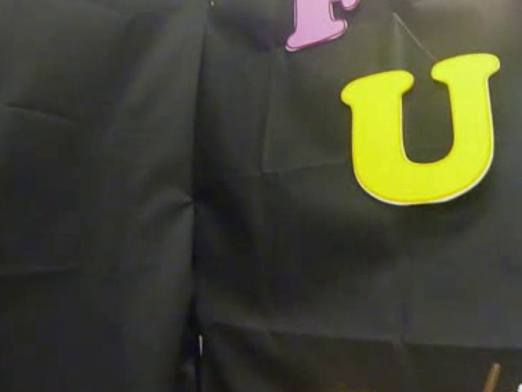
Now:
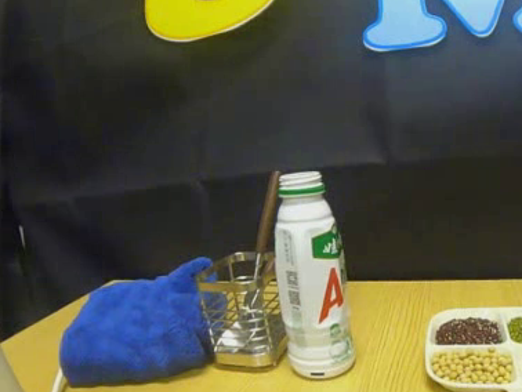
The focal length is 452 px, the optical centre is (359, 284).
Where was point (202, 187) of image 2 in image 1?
[405, 343]
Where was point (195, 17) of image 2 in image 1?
[406, 180]
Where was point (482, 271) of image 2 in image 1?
out of view
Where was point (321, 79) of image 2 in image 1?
out of view
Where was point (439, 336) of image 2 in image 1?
out of view
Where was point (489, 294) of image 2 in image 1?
out of view
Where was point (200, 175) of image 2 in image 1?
[405, 333]
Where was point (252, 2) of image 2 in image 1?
[462, 174]
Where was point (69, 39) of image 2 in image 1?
[270, 171]
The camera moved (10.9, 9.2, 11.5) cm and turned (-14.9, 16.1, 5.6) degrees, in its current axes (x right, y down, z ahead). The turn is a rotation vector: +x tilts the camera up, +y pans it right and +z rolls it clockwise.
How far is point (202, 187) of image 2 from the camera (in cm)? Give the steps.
In image 1: (405, 343)
Lens distortion: too large to triangulate
Depth by eye ≈ 67.6 cm
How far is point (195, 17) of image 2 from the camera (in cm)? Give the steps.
In image 1: (406, 180)
Lens distortion: too large to triangulate
Depth by eye ≈ 57.7 cm
